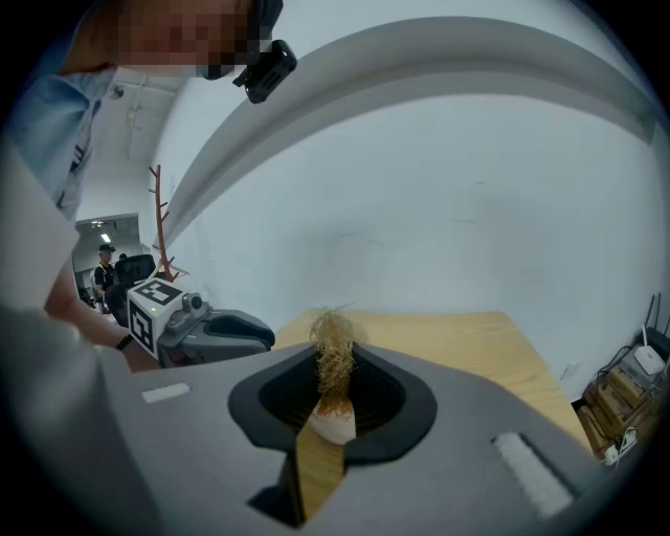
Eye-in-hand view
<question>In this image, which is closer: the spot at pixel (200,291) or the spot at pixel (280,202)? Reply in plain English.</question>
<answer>The spot at pixel (280,202) is nearer.</answer>
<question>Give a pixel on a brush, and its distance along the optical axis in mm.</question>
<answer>(332,361), 85 millimetres</answer>
